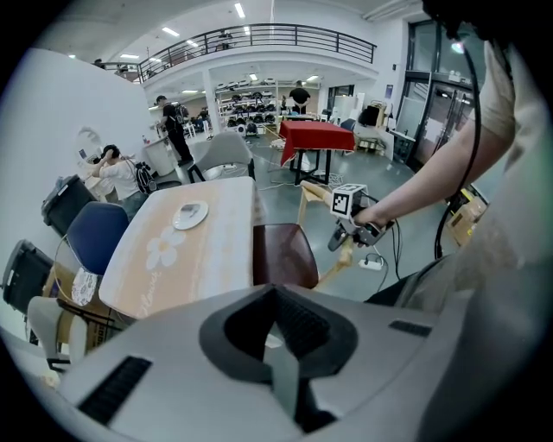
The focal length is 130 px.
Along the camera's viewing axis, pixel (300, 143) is 1.161 meters out.
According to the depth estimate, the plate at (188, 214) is 0.444 meters from the camera.
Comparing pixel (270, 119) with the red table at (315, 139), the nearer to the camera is the red table at (315, 139).
